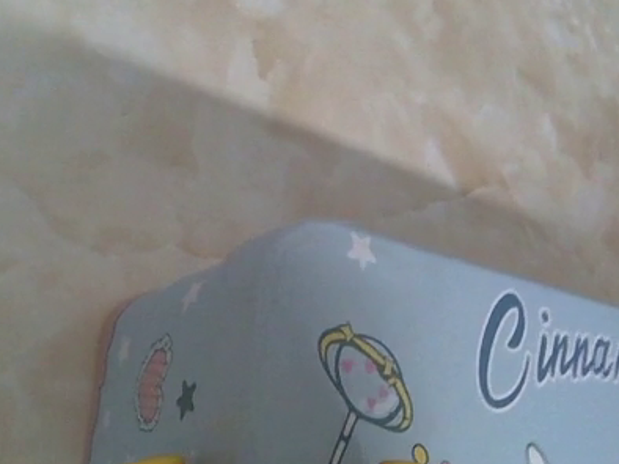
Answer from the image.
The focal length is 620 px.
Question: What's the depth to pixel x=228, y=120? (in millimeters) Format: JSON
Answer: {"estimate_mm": 185}

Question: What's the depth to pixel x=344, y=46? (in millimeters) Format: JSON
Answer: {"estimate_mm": 223}

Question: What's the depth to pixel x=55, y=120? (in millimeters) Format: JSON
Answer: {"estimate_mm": 153}

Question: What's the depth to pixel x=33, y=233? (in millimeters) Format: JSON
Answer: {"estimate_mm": 143}

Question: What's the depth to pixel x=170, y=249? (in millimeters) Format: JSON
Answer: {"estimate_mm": 164}

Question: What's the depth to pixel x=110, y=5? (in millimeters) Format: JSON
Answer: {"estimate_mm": 170}

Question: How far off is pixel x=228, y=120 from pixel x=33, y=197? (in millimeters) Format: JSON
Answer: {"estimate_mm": 63}

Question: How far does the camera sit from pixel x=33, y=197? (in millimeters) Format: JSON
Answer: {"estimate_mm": 145}

